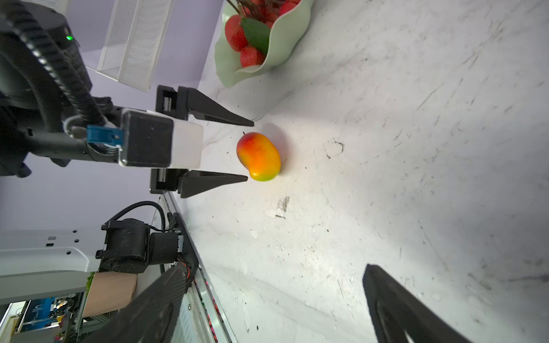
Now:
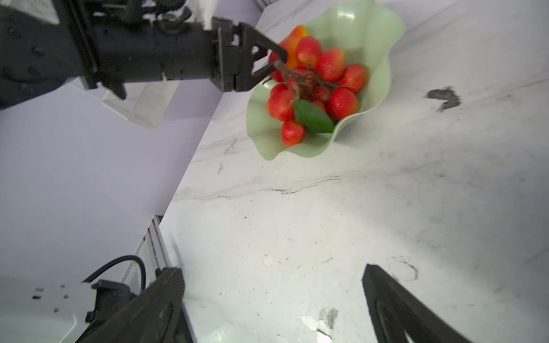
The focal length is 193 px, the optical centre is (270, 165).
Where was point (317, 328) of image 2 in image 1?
[276, 215]
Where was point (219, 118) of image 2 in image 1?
[205, 77]
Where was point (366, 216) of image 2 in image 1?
[311, 116]
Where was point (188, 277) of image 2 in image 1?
[191, 214]
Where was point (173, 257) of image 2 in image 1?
[180, 204]
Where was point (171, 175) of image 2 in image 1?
hidden
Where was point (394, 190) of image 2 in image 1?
[332, 86]
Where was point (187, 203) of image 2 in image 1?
hidden
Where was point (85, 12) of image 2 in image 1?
moved
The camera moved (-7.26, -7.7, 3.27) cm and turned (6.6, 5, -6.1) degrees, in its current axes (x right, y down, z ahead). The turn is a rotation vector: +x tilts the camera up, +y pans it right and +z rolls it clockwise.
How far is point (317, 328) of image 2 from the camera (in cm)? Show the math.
In image 1: (276, 215)
Lens distortion: small, but non-square pixels can throw off triangulation
Depth by eye ≈ 20.6 cm
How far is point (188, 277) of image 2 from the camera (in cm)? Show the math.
In image 1: (191, 214)
Lens distortion: small, but non-square pixels can throw off triangulation
Depth by eye ≈ 38.7 cm
